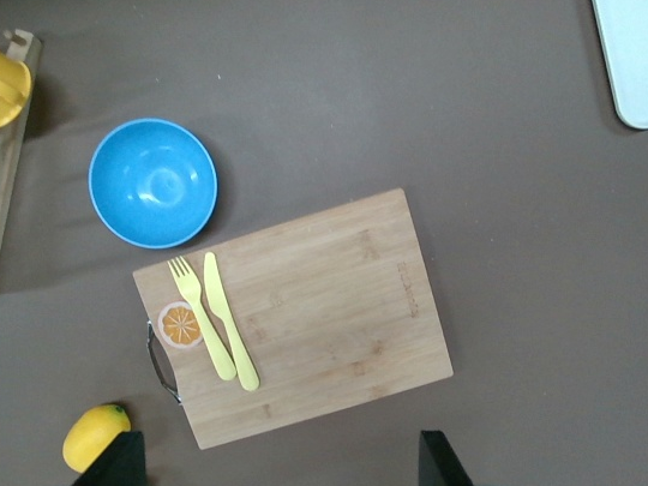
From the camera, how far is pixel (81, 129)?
52.8 centimetres
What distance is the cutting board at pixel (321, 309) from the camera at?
54.5 centimetres
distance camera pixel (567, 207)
55.8 centimetres
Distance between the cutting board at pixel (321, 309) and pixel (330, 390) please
10.3 centimetres
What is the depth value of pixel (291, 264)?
53.8 centimetres
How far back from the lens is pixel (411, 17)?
53.0 centimetres
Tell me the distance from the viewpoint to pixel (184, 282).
53.1 centimetres
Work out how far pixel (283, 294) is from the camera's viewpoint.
54.1 centimetres
